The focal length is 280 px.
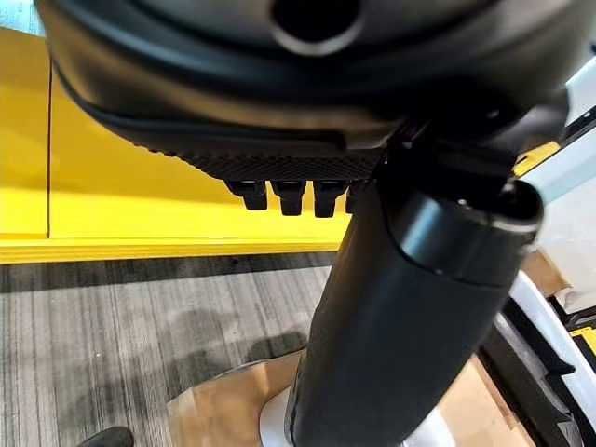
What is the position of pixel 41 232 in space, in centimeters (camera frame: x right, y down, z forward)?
(-36.4, -0.3, 37.7)

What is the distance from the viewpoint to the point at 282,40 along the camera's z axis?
44 millimetres

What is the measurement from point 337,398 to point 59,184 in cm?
52.3

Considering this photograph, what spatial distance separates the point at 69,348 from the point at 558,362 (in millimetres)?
811

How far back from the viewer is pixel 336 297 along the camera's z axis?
3.62 inches

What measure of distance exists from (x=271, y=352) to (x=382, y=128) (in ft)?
2.316

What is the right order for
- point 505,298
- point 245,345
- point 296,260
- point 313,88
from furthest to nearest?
point 296,260 > point 245,345 > point 505,298 > point 313,88

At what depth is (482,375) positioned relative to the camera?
1.253 ft

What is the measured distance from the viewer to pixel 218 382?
0.427 meters

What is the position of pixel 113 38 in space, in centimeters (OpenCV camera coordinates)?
(-3.2, -3.2, 4.5)

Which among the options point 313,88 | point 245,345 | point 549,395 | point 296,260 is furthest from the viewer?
point 296,260

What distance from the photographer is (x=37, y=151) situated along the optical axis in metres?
0.431

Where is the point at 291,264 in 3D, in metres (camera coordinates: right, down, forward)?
(-0.059, 0.093, 0.860)

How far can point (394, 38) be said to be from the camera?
0.043m

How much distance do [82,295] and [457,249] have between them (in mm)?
711

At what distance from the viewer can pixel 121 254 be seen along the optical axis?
442 mm

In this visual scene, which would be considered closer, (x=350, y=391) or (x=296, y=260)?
(x=350, y=391)

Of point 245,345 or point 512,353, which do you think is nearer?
point 512,353

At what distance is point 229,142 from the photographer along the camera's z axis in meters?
0.064

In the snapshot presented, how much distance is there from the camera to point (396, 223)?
0.072m

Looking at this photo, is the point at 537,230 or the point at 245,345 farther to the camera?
the point at 245,345

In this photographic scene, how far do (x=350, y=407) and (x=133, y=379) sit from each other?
0.587 meters

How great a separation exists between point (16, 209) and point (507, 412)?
0.710 m
